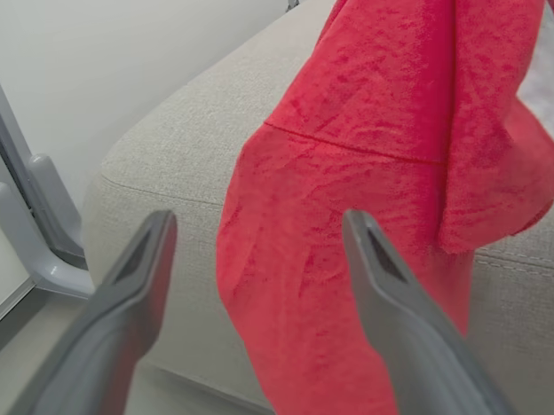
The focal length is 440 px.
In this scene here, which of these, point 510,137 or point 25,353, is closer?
point 510,137

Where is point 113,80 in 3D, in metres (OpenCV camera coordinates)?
(-0.297, -0.233, 0.776)

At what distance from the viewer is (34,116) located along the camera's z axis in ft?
2.112

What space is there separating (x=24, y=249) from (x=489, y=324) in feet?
2.129

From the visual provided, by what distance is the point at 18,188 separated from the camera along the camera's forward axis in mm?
653

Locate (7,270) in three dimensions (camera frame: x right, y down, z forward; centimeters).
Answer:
(-40.4, 9.5, 64.4)

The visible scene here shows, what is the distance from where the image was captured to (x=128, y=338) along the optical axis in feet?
0.257

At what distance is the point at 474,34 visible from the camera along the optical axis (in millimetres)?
150

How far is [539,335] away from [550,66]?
16.5 centimetres

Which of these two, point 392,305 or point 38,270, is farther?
point 38,270

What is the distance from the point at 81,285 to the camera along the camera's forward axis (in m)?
0.667

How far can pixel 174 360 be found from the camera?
1.472 ft

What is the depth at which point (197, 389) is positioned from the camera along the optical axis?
1.929ft

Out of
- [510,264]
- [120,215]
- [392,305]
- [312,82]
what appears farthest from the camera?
[120,215]

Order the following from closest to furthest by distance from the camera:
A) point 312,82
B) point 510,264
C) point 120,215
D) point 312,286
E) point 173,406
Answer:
point 312,82 → point 312,286 → point 510,264 → point 120,215 → point 173,406

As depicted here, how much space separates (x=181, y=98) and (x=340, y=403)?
1.211 feet

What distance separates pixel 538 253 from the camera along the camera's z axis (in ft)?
0.845

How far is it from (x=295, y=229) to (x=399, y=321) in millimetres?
127

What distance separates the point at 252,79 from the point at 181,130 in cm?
10.7

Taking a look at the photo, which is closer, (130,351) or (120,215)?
(130,351)

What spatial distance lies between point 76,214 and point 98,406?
748 mm

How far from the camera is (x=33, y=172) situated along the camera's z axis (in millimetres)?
651

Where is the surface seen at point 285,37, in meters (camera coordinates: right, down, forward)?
(0.012, -0.229, 0.574)
